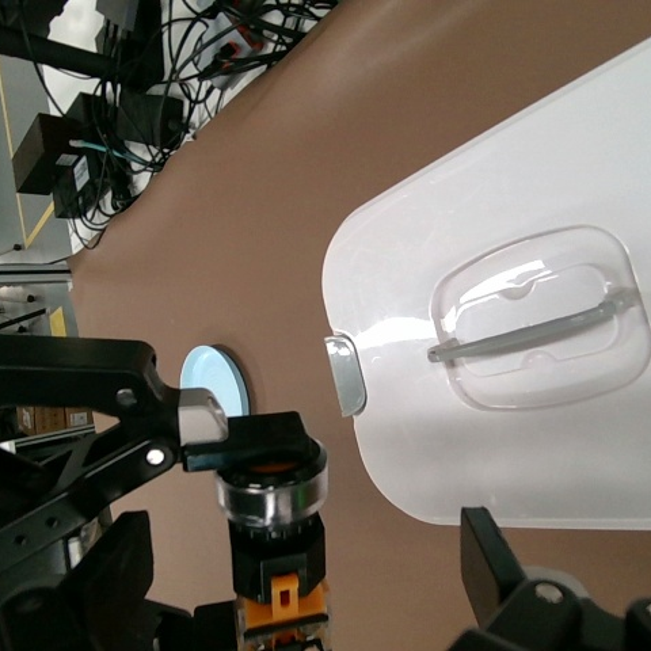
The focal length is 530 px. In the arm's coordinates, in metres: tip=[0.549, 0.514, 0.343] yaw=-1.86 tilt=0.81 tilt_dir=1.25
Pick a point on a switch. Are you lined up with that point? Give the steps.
Switch: at (277, 544)
Going straight down, the gripper lands at: (563, 408)
Offset right in the picture ≈ -0.012 m
Offset up in the picture ≈ -0.012 m
Picture right, in the arm's axes = (cos(yaw), sin(yaw)) = (cos(-1.86), sin(-1.86)) = (-0.285, -0.958)
Picture up, in the arm's axes = (-sin(yaw), cos(yaw)) = (0.958, -0.285)
Move = offset right × picture right + offset up × picture up = -0.012 × (-0.285, -0.958) + (-0.012) × (0.958, -0.285) = (-0.008, 0.015) m
New position = tip + move = (0.549, 0.514) + (-0.008, 0.015) = (0.541, 0.529) m
Distance to move = √((-0.008)² + 0.015²) = 0.017 m
Lined up (within 0.02 m)? 0.017 < 0.02, so yes
